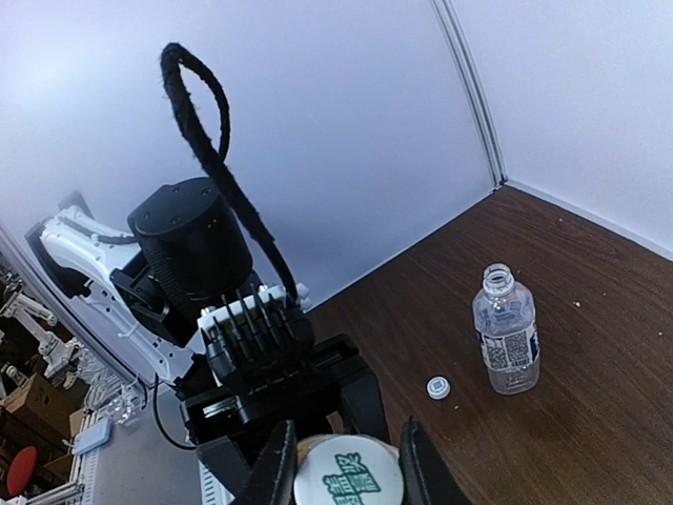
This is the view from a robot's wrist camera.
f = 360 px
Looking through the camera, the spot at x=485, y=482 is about 0.327m away.
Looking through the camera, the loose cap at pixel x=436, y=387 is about 0.453m away.
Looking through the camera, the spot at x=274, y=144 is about 0.628m away.
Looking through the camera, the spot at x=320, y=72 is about 0.601m away.
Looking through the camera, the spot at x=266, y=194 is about 0.658m away.
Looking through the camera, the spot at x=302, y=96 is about 0.609m away.
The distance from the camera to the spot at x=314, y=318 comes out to 0.703m.
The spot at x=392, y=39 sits 0.618m from the camera.
